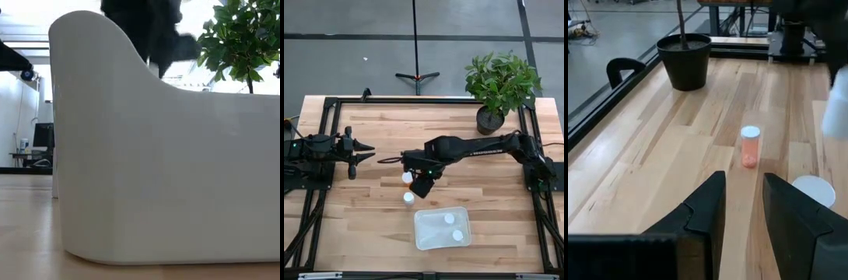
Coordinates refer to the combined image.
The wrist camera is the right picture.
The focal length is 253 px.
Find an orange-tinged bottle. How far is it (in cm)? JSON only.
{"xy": [749, 146], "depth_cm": 35.2}
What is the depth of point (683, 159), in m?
0.40
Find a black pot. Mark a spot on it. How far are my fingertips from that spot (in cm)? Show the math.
Where the fingertips would meet: pixel (748, 186), depth ≈ 11.0 cm
Black pot: pixel (685, 60), depth ≈ 51.8 cm
Ahead = object depth - fingertip depth = 51.8 - 11.0 = 40.8 cm
Right of the fingertips ≈ -9.0 cm
Down from the fingertips ≈ -18.8 cm
Distance = √(ahead² + right² + down²) = √(40.8² + (-9.0)² + (-18.8)²) = 45.8 cm
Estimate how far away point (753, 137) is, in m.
0.34
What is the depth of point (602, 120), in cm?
49.3
